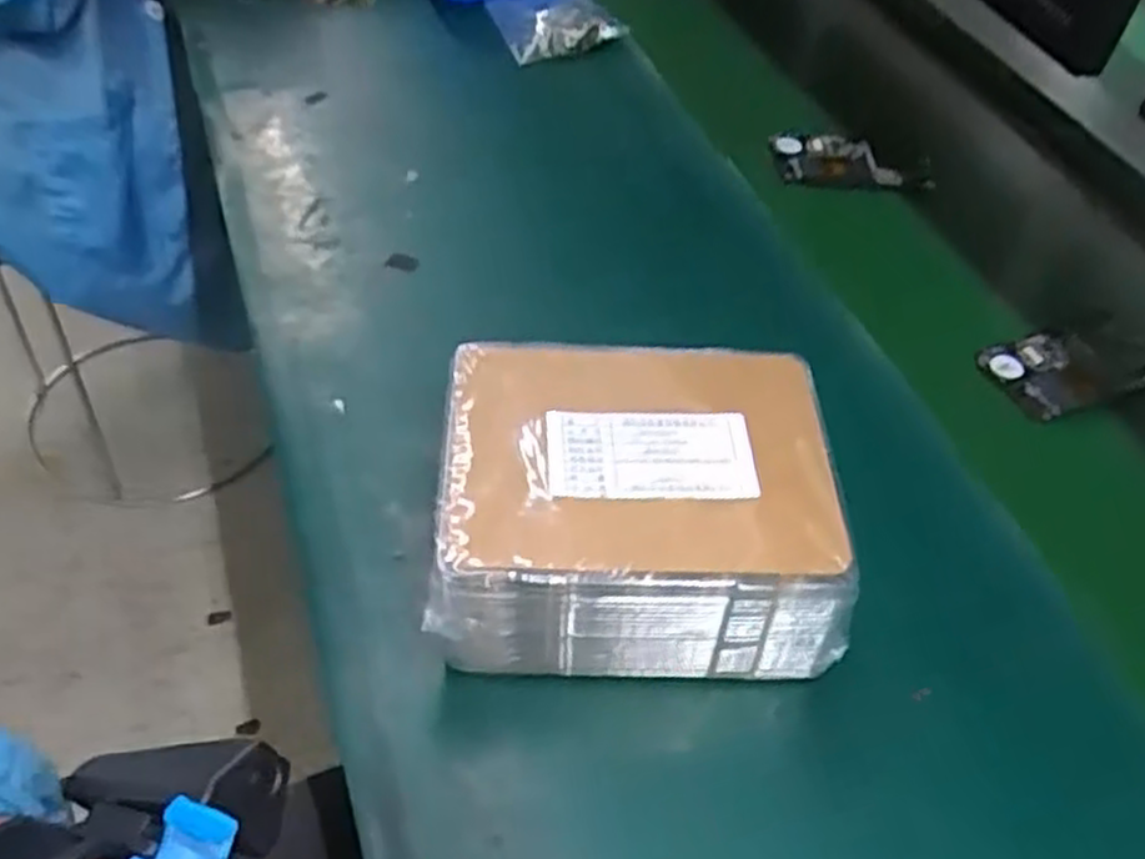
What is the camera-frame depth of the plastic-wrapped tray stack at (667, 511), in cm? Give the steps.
Edge pixels: (434, 514), (845, 514)
True size across the line of sight: about 18.9 cm
Size in the image = 845 - 434 = 411 px
Focal length: about 970 px
Distance = focal length * true size / size in the image = 970 * 18.9 / 411 = 44.6 cm
